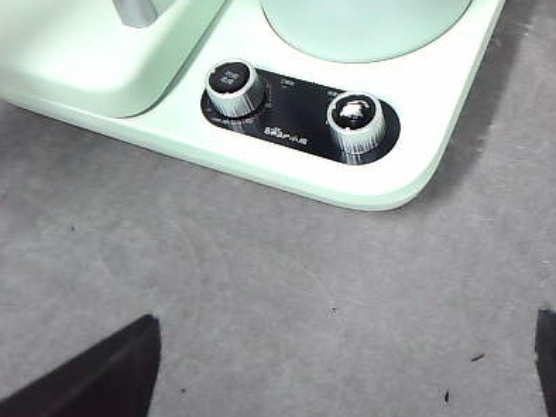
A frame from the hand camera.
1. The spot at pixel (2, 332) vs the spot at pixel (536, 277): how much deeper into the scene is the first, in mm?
Approx. 71mm.
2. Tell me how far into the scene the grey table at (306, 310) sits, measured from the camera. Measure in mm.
Approx. 398mm.
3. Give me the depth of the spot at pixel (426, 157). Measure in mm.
Approx. 366mm.
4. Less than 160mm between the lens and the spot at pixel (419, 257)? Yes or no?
No.
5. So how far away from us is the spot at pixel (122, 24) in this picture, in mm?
Approx. 425mm.
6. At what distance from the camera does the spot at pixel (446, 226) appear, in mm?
Approx. 401mm.
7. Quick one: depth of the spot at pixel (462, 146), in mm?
Approx. 426mm.
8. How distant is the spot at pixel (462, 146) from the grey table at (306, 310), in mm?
Approx. 154mm.
